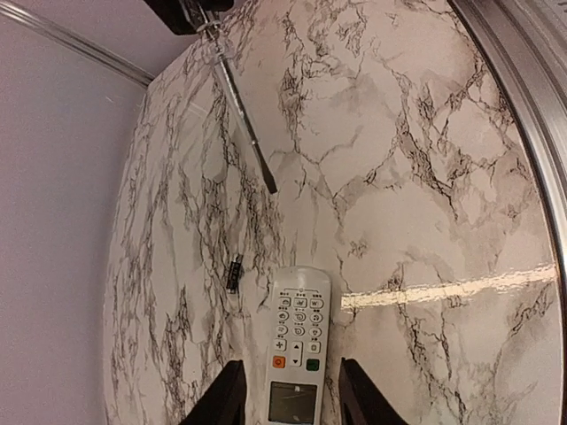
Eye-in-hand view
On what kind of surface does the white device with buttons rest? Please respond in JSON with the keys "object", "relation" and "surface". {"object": "white device with buttons", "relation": "on", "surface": "marble-patterned surface"}
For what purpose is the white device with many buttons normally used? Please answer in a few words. Operating an appliance from afar
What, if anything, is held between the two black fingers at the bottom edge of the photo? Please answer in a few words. Nothing; the fingers are open
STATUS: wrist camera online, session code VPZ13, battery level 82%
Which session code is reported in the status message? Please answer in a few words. VPZ13
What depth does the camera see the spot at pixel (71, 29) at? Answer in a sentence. I'd say 53.3 cm.
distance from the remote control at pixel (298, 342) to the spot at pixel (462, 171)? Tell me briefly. Roughly 17.9 cm.
